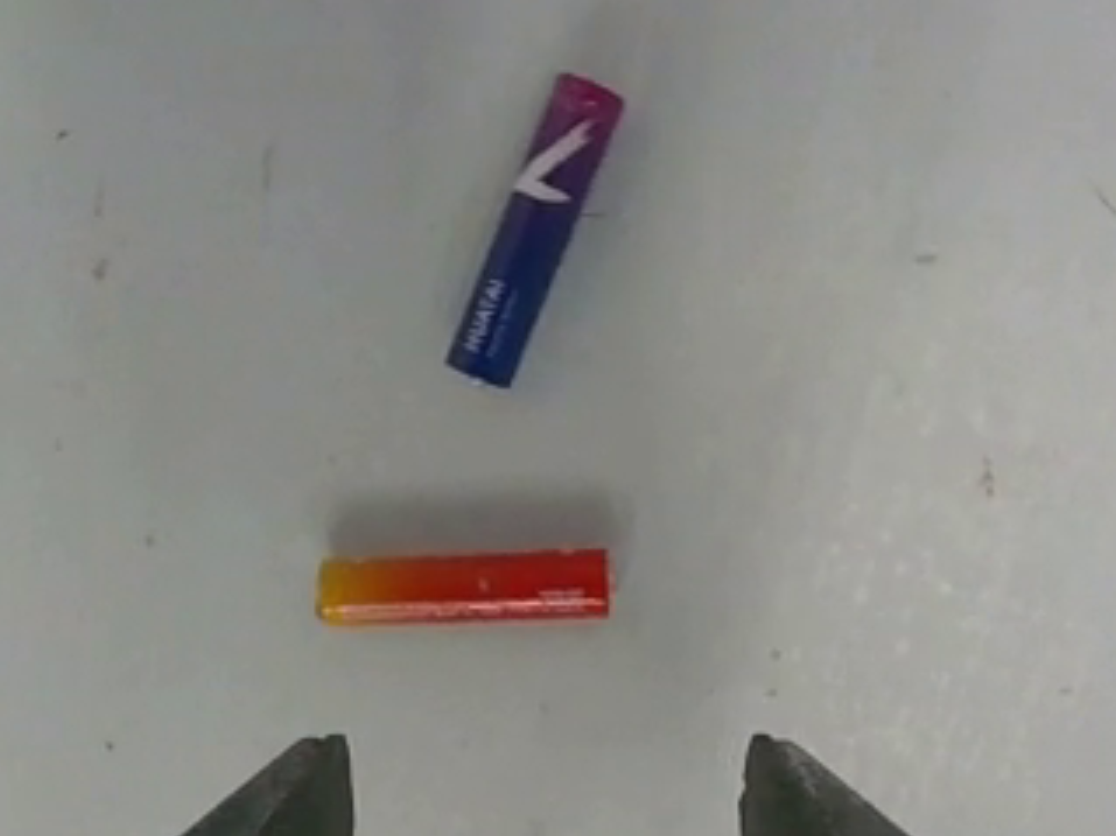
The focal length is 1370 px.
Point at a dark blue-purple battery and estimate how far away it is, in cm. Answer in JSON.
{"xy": [582, 117], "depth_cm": 18.4}
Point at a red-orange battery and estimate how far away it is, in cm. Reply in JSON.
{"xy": [456, 585], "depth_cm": 20.1}
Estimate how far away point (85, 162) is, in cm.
19.6
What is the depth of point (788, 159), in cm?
19.1
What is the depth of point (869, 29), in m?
0.186
